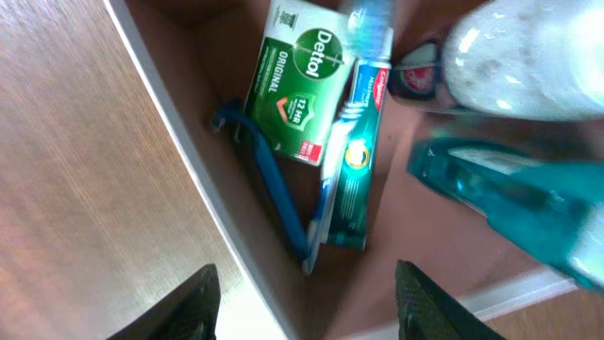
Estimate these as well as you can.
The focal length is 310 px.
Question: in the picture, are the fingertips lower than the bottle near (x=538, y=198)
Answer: yes

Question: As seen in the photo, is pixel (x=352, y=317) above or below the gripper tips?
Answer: below

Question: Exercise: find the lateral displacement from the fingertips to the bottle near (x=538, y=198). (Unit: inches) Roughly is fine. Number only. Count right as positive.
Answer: 3

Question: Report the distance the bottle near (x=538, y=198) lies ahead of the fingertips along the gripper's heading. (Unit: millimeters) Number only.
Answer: 15

